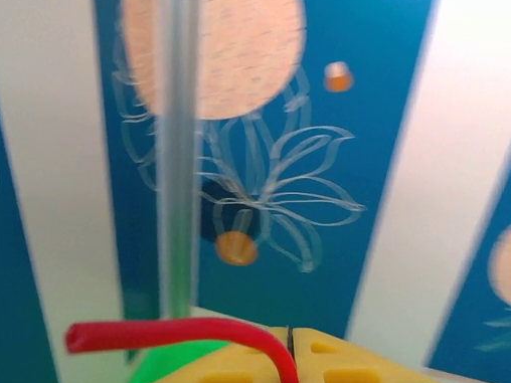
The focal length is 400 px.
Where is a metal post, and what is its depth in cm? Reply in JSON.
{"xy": [177, 152], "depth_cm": 51.1}
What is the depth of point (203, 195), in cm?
55.6
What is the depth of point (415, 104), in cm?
44.1
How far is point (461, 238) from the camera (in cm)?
49.7
